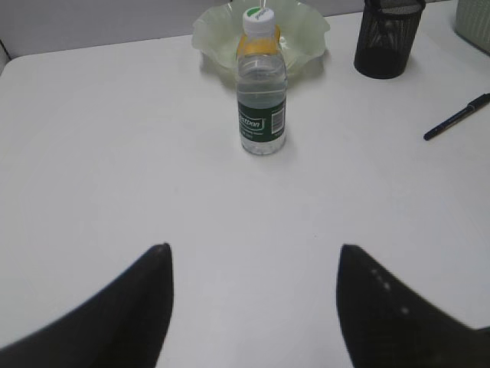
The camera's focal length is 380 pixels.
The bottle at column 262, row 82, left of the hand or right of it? right
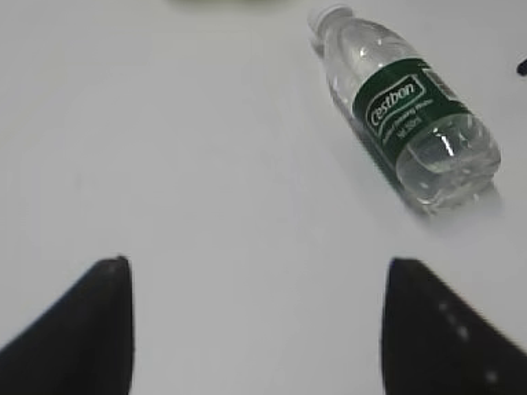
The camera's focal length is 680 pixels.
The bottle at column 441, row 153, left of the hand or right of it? right
